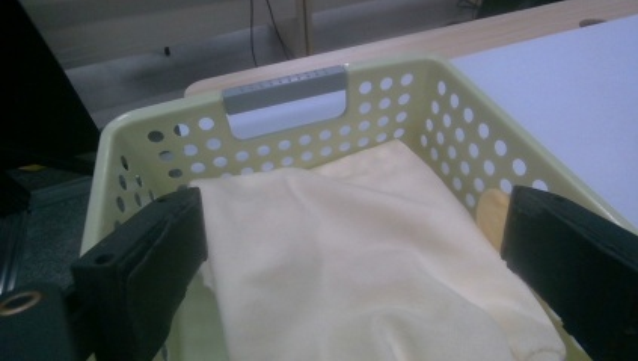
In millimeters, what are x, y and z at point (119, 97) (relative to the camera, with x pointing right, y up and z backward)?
(-857, 358, -1404)

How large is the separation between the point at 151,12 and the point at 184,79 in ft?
1.243

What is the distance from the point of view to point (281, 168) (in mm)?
241

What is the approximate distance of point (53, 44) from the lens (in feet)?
3.542

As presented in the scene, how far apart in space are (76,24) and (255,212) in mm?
1272

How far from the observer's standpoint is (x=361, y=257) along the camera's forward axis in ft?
0.591

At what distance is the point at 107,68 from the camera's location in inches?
60.42

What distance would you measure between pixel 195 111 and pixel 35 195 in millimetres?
1258

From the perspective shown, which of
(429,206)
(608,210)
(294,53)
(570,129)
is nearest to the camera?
(608,210)

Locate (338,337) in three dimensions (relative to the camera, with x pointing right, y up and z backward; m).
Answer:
(0.009, -0.069, -0.144)

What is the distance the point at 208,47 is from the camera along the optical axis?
1.622m

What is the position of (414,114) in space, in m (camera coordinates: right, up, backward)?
(0.071, 0.049, -0.243)

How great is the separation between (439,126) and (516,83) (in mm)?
168

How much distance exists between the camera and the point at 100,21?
108.1 centimetres

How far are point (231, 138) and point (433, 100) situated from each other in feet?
0.455

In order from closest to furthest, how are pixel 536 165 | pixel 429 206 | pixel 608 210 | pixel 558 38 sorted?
1. pixel 608 210
2. pixel 536 165
3. pixel 429 206
4. pixel 558 38

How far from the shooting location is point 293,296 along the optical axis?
0.155m

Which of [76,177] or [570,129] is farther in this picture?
[76,177]

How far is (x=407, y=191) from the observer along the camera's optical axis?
20.8cm

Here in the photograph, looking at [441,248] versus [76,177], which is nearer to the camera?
[441,248]

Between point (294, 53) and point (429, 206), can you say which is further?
point (294, 53)

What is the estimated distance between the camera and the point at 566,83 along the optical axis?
0.326 metres

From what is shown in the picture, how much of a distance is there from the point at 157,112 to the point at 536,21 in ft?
1.653
